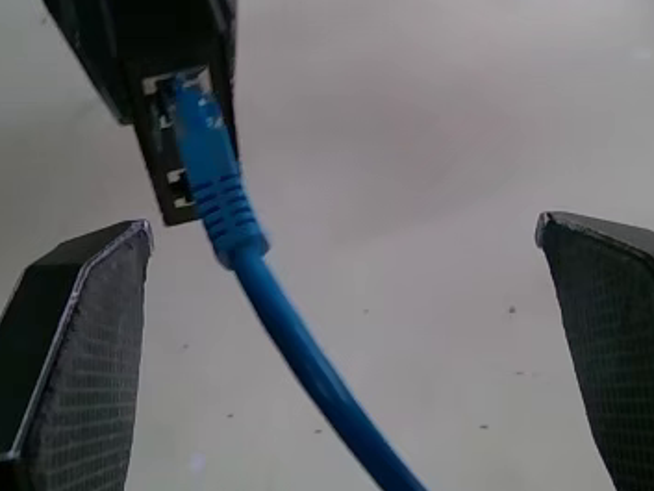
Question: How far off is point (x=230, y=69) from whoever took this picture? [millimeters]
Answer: Approximately 123 millimeters.

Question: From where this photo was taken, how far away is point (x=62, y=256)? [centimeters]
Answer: Approximately 8.0 centimeters.

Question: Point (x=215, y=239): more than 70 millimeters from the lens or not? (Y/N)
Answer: Y.

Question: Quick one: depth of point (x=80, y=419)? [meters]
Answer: Approximately 0.070 meters.

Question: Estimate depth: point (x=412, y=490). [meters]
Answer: Approximately 0.095 meters.

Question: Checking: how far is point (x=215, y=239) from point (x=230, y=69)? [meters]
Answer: Approximately 0.040 meters.

